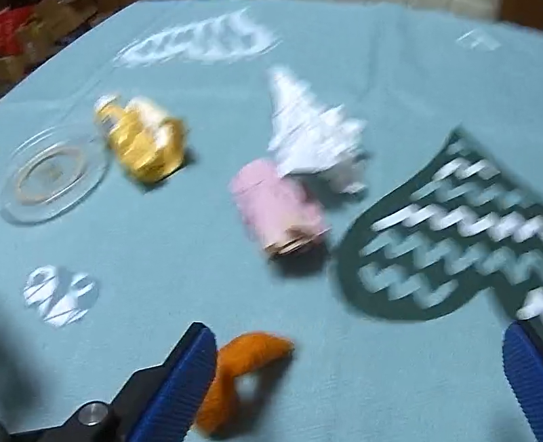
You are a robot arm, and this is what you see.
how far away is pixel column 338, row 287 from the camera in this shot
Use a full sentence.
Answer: Pixel column 338, row 287 appears at a camera distance of 18.0cm.
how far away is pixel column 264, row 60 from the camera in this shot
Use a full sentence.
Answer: Pixel column 264, row 60 appears at a camera distance of 34.7cm.
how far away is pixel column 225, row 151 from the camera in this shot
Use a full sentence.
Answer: Pixel column 225, row 151 appears at a camera distance of 25.6cm.
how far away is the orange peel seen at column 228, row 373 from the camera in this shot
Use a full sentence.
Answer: The orange peel seen at column 228, row 373 appears at a camera distance of 13.2cm.
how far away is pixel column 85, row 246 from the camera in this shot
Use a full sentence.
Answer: Pixel column 85, row 246 appears at a camera distance of 21.0cm.
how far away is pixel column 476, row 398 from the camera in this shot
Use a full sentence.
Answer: Pixel column 476, row 398 appears at a camera distance of 13.6cm.
